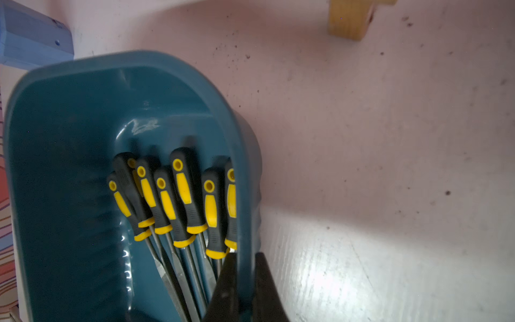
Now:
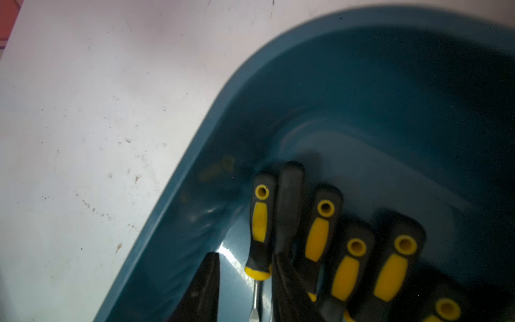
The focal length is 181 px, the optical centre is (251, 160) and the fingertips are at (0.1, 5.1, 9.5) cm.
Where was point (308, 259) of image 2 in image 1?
[152, 207]
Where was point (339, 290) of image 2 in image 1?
[170, 213]
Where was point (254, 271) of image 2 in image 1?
[139, 234]
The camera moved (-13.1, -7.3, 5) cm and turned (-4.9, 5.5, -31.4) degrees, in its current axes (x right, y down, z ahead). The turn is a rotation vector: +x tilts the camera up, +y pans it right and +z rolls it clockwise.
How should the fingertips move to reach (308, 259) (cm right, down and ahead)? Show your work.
Match in image 1: (152, 207)
Lens distortion: small
With the camera's turn undone = (152, 207) rotated by (4.9, -5.5, 31.4) degrees = (123, 128)
Shift in x = 123 - 308 = -185 px
Pixels from centre = 123 - 251 = -128 px
Depth = (focal length * move right - pixels from centre * move ahead) / shift = (181 * (-13.1) - (-128) * 5) / (-185) = (-2371.1 - (-640)) / (-185) = -1731.1 / (-185) = 9.4 cm
Right of the camera: about 3.0 cm
Down from the camera: about 4.7 cm
Offset = (right, down, depth) - fingertips = (3.0, 4.7, 9.4) - (0.1, 5.1, 9.5) = (2.9, -0.4, -0.1) cm
Between the fingers? maybe
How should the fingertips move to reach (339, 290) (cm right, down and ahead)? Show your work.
Match in image 1: (170, 213)
Lens distortion: small
With the camera's turn undone = (170, 213) rotated by (4.9, -5.5, 31.4) degrees = (137, 143)
Shift in x = 137 - 339 = -202 px
Pixels from centre = 137 - 251 = -114 px
Depth = (focal length * move right - pixels from centre * move ahead) / shift = (181 * (-13.1) - (-114) * 5) / (-202) = (-2371.1 - (-570)) / (-202) = -1801.1 / (-202) = 8.9 cm
Right of the camera: about 4.4 cm
Down from the camera: about 6.0 cm
Offset = (right, down, depth) - fingertips = (4.4, 6.0, 8.9) - (0.1, 5.1, 9.5) = (4.3, 0.9, -0.6) cm
Between the fingers? maybe
